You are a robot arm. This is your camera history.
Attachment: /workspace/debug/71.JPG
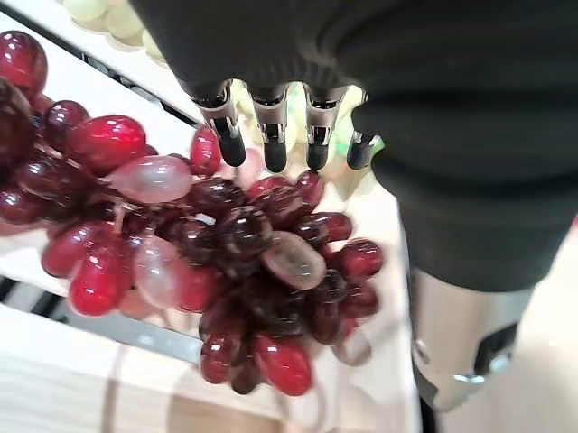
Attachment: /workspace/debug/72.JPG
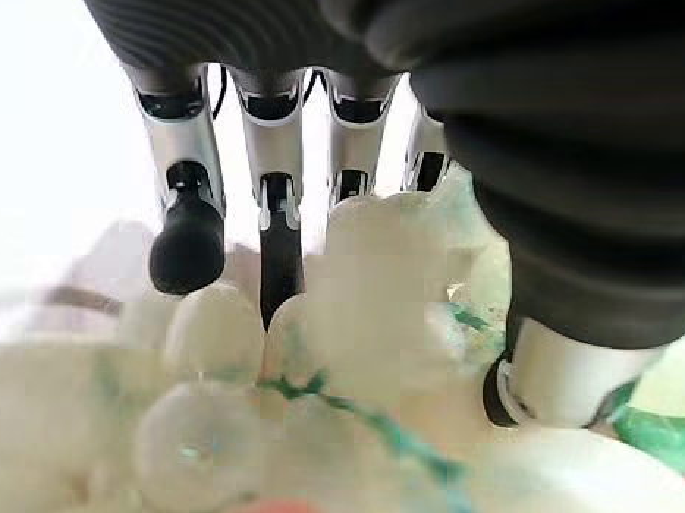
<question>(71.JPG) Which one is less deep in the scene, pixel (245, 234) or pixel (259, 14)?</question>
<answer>pixel (259, 14)</answer>
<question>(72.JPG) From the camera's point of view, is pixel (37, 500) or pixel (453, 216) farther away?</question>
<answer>pixel (453, 216)</answer>
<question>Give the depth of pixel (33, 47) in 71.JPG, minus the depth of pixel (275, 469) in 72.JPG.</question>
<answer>4.7 cm</answer>
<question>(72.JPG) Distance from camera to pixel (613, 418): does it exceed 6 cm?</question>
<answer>yep</answer>
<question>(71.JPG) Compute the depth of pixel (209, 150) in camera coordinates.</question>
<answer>about 16.3 cm</answer>
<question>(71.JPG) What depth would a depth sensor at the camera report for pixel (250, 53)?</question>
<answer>about 6.5 cm</answer>
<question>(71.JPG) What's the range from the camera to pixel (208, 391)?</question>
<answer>about 14.0 cm</answer>
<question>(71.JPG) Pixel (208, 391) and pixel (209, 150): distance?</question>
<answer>about 12.8 cm</answer>
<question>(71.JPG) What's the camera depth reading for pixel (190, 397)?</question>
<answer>about 13.6 cm</answer>
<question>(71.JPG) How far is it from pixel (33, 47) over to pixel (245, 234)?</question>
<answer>about 13.7 cm</answer>
